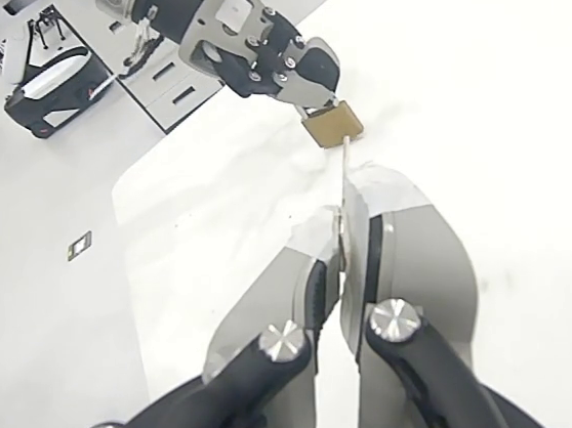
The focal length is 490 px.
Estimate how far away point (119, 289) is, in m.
2.027
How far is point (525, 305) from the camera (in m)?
0.256
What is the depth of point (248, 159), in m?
0.503
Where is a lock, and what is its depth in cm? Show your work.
Position in the image: (331, 125)
Endpoints: (310, 136), (356, 115)
Size in the image = sqrt((356 - 310)**2 + (136 - 115)**2) = 51 px
Physical size ~ 4.3 cm
Distance from the camera = focal length * physical size / size in the image = 490 * 4.3 / 51 = 41.3 cm
